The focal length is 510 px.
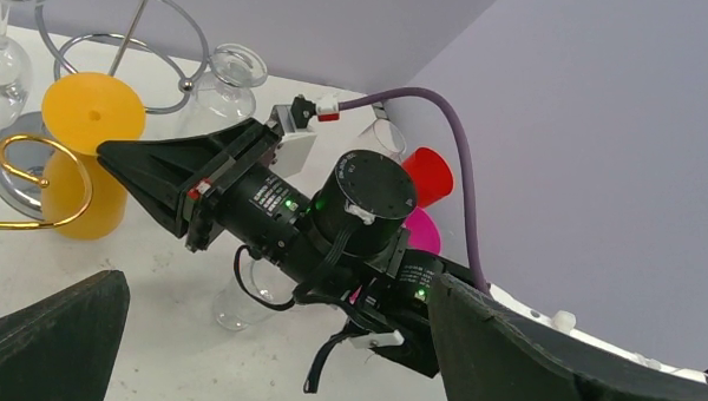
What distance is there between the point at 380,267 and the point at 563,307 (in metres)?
0.622

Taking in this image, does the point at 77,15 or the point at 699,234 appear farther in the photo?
the point at 699,234

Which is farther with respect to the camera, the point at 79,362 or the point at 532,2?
the point at 532,2

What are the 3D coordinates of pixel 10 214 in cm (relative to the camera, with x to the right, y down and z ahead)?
(-38.3, 1.4, 52.6)

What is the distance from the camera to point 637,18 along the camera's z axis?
31.85 inches

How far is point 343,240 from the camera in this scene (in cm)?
32.8

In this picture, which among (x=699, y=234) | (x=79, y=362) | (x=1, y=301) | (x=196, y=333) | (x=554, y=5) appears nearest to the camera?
(x=79, y=362)

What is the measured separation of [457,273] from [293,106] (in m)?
0.192

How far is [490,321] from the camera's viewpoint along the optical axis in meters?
0.105

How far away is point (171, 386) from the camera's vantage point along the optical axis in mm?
549

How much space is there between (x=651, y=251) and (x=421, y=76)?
54.2cm

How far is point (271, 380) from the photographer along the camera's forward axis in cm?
63.2

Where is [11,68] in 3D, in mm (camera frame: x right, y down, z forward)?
(-327, -126, 455)

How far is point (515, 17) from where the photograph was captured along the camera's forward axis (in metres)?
0.950

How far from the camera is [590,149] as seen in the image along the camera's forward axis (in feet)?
2.784

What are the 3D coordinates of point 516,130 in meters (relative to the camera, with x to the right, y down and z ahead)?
(0.281, -0.122, 0.941)

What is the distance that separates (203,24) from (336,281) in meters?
0.575

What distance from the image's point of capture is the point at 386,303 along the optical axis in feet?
1.182

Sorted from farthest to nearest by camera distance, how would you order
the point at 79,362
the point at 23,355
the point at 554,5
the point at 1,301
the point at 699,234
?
the point at 554,5 → the point at 699,234 → the point at 1,301 → the point at 79,362 → the point at 23,355

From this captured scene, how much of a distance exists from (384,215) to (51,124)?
0.253m

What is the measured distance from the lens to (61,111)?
0.364 m

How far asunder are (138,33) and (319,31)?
0.979ft

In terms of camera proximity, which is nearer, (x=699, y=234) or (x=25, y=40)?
(x=25, y=40)
